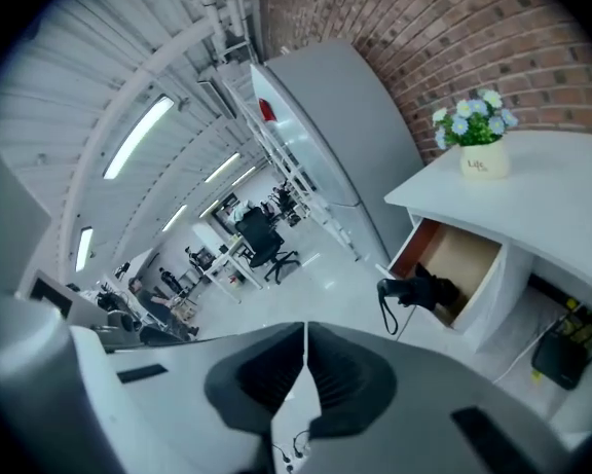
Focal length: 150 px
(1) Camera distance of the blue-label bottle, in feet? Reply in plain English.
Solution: The camera can't see the blue-label bottle from here.
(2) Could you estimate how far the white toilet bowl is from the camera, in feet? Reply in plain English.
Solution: I don't see any white toilet bowl in this image.
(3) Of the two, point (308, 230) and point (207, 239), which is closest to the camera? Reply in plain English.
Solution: That's point (308, 230).
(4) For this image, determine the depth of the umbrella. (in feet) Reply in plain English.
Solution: Its depth is about 0.8 ft.
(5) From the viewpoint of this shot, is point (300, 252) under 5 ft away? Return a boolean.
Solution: False
